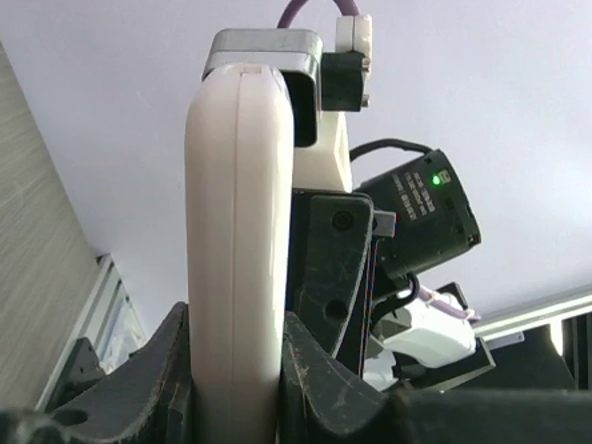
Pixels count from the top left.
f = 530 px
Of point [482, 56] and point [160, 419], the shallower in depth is point [160, 419].
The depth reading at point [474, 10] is 704 mm.
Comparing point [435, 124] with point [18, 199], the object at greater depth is point [435, 124].
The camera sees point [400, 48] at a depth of 705 mm.
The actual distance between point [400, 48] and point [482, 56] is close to 111 mm.
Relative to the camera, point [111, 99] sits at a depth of 657 mm.
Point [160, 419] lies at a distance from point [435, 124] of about 721 mm.
